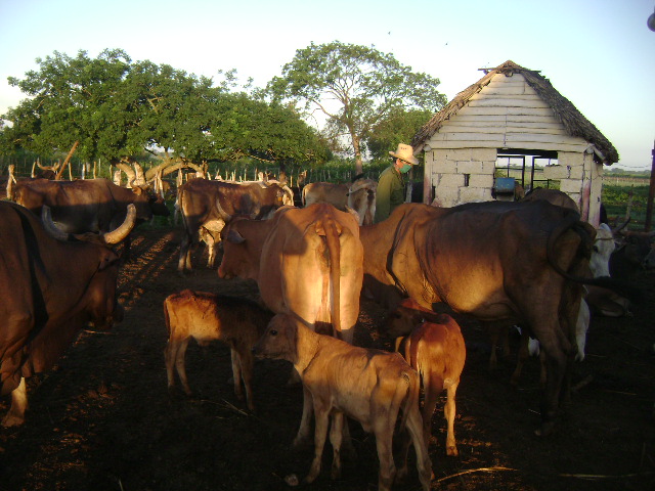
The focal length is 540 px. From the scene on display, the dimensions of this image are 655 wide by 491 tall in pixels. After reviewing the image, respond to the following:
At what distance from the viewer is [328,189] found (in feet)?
53.1

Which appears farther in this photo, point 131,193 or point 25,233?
point 131,193

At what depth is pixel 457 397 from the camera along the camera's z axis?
5.78m

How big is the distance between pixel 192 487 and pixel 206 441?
0.67 meters

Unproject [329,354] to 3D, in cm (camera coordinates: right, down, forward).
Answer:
(1, 86, 424)

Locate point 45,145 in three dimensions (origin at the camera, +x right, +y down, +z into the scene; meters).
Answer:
(-13.19, -4.67, 25.14)

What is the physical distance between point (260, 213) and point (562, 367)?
1057 cm

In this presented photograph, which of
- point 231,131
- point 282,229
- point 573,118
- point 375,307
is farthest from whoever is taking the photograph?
point 231,131

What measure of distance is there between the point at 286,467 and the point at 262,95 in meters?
34.9

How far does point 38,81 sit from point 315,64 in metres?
22.6

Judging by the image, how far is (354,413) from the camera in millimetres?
3953

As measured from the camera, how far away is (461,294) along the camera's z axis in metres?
5.70

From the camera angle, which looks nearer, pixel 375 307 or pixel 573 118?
pixel 375 307

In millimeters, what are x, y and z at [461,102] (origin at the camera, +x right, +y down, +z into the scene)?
(3369, -3602, 13555)

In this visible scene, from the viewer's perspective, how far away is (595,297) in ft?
29.8

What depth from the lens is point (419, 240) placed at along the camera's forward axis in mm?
6254

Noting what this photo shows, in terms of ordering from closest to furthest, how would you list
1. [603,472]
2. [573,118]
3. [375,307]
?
[603,472] → [375,307] → [573,118]

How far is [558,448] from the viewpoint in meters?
4.80

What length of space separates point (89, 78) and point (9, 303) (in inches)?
970

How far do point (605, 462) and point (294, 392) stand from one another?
9.79 feet

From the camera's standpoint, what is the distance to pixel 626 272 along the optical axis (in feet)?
34.2

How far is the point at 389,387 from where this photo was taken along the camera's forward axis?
3770 mm

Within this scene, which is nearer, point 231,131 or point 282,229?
point 282,229
